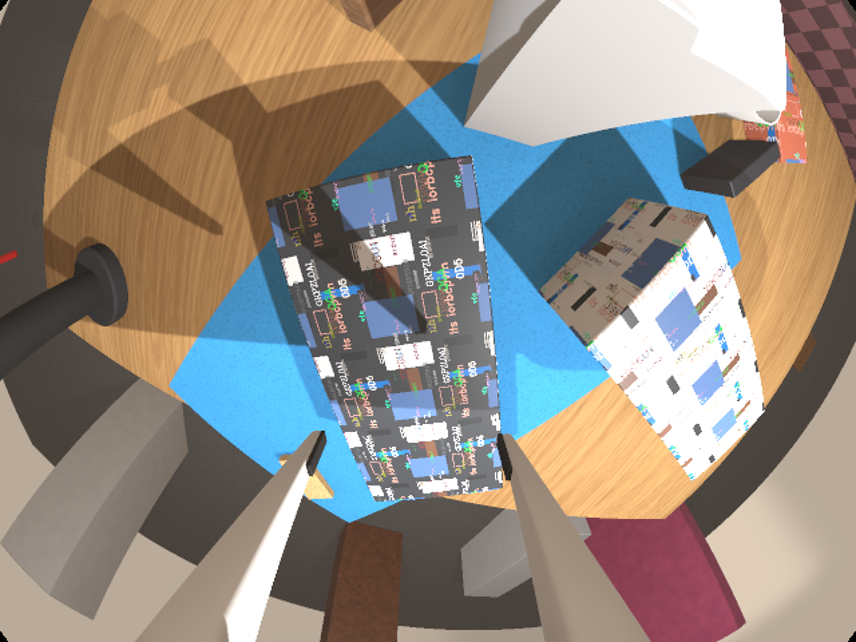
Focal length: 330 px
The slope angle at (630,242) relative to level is 90 degrees.
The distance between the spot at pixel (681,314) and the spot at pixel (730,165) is 141mm.
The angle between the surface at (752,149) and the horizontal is 90 degrees.
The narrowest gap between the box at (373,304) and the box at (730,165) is 190mm.
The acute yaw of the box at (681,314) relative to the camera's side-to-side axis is 42 degrees.
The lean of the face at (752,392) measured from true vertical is 90 degrees.
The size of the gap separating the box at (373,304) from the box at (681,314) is 49mm.
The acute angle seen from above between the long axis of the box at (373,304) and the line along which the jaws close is 80 degrees.
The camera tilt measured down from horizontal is 66 degrees.
